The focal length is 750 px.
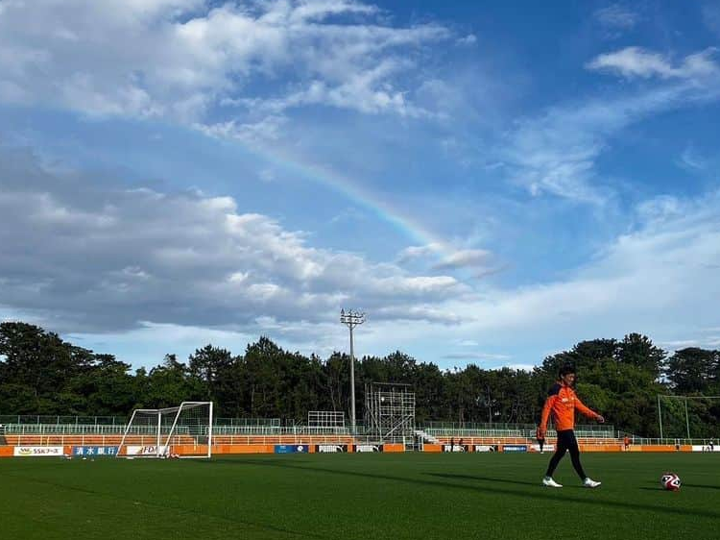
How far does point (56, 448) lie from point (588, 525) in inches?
1695

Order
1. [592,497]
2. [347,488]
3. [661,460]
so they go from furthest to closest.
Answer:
[661,460] > [347,488] > [592,497]

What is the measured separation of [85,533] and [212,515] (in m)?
1.93

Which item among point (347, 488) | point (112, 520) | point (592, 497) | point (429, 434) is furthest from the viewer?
point (429, 434)

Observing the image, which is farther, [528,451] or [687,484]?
[528,451]

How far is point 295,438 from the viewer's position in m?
62.6

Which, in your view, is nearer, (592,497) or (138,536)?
(138,536)

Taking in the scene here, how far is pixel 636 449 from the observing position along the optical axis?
65.7 m

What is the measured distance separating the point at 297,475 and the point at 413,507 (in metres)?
9.75

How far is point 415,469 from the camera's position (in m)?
22.9

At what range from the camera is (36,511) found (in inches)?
410

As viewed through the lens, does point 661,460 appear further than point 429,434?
No

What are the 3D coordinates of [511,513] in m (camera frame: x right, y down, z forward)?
(1.90, 3.07, 9.47)

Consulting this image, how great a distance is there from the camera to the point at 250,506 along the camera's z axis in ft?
35.2

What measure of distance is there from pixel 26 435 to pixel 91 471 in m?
32.5

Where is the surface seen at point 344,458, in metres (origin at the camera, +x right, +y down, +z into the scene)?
(-0.79, 9.35, 37.02)

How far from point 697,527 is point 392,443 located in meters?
58.0

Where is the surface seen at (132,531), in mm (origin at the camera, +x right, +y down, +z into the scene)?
(-2529, 2906, 8235)

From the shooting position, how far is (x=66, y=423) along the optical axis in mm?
53784

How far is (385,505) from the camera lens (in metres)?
10.7

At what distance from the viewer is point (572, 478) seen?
55.0 feet

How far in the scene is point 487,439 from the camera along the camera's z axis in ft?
217

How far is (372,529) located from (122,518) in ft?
11.4
